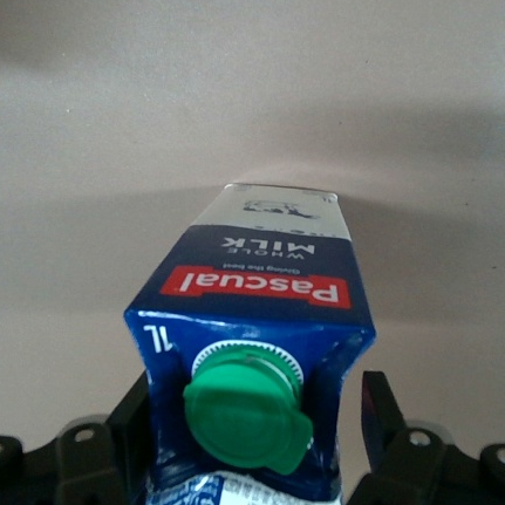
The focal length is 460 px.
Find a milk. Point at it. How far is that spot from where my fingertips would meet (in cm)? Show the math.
Where the fingertips would meet: at (264, 405), depth ≈ 16.4 cm
Milk: at (261, 322), depth ≈ 12.2 cm
Ahead = object depth - fingertip depth = 12.2 - 16.4 = -4.2 cm
Right of the fingertips ≈ 0.2 cm
Down from the fingertips ≈ -3.8 cm
Total distance = √(ahead² + right² + down²) = √((-4.2)² + 0.2² + (-3.8)²) = 5.7 cm
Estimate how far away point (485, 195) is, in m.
0.305
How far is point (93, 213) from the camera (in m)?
0.315
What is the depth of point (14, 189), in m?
0.311
